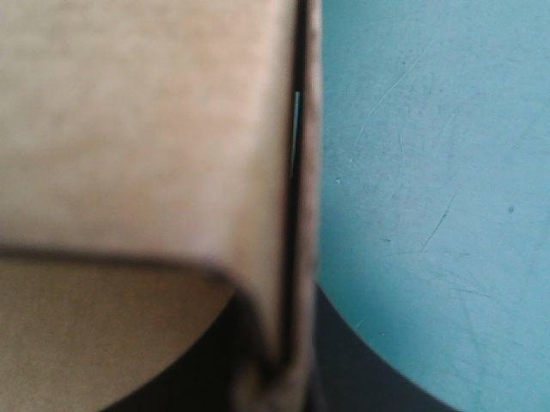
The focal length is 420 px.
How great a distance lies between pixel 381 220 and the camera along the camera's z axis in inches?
10.54

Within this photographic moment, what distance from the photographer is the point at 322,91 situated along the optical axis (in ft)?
0.97

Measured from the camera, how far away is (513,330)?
240 mm

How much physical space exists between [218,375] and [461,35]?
286mm

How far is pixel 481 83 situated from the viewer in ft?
0.90

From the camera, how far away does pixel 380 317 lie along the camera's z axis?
25.6 centimetres

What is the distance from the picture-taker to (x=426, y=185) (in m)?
0.27

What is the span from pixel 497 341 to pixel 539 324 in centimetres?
2.4

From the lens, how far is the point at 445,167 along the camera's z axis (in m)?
0.27

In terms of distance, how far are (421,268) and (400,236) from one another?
0.072ft

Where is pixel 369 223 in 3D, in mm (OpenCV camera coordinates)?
(60, 24, 269)

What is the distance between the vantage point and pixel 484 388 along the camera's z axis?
0.777ft

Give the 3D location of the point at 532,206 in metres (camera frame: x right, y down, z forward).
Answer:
(0.152, 0.012, 0.252)

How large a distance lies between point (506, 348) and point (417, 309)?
1.97 inches
